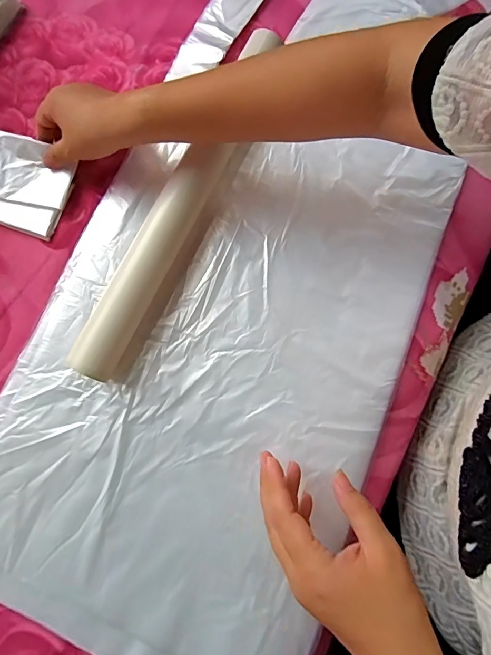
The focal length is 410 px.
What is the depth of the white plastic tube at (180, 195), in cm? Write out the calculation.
Edges: (280, 37), (87, 378)
Actual size ≈ 36.0 cm
Size in the image = √((280 − 87)² + (378 − 37)²) = 392 px
Depth = focal length × actual size ÷ size in the image = 410 × 36.0 ÷ 392 = 37.7 cm
